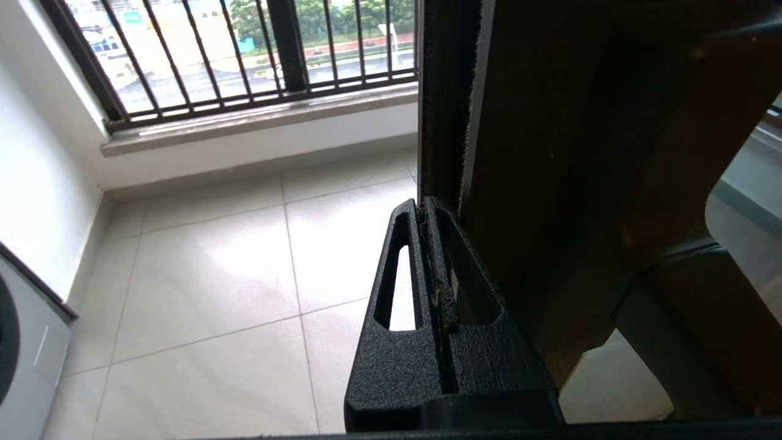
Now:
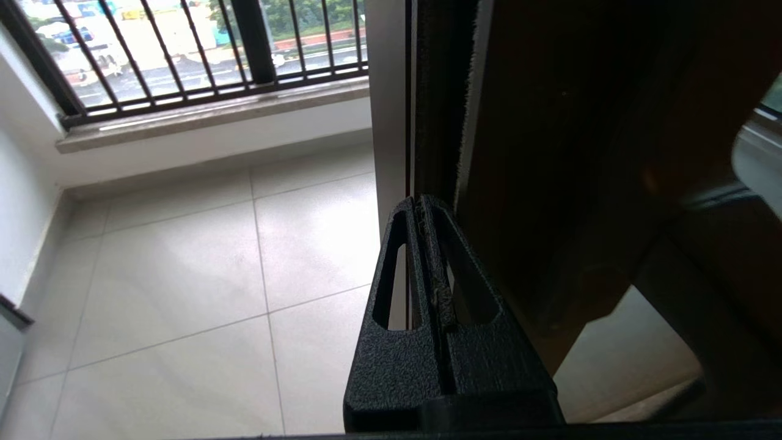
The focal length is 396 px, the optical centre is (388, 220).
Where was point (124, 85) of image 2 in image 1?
[165, 92]
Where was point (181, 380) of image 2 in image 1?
[217, 377]
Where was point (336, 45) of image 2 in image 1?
[366, 53]
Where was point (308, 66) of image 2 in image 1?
[340, 75]
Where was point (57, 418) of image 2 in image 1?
[102, 409]
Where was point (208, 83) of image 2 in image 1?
[244, 90]
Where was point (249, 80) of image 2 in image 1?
[283, 88]
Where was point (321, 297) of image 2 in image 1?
[351, 301]
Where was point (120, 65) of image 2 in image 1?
[162, 72]
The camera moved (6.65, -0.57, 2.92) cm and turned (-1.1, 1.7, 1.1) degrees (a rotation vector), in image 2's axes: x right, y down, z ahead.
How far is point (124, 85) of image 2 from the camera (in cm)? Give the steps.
Same point in image 1: (165, 92)
Lens distortion: small
Corrected for the turn = (165, 92) rotated by (1.1, -1.7, -1.1) degrees = (145, 86)
Parallax in x = 145 - 124 = 21 px
Pixels from centre = 145 - 388 = -243 px
Depth = (focal length × move right - pixels from centre × move ahead) / parallax = (396 × 6.65 - (-243) × 2.92) / 21 = (2633.4 - (-709.56)) / 21 = 3342.96 / 21 = 159.2 cm
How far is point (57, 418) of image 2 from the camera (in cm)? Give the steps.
Same point in image 1: (102, 409)
Lens distortion: small
Corrected for the turn = (102, 409) rotated by (1.1, -1.7, -1.1) degrees = (90, 409)
Parallax in x = 90 - 57 = 33 px
Pixels from centre = 90 - 388 = -298 px
Depth = (focal length × move right - pixels from centre × move ahead) / parallax = (396 × 6.65 - (-298) × 2.92) / 33 = (2633.4 - (-870.16)) / 33 = 3503.56 / 33 = 106.2 cm
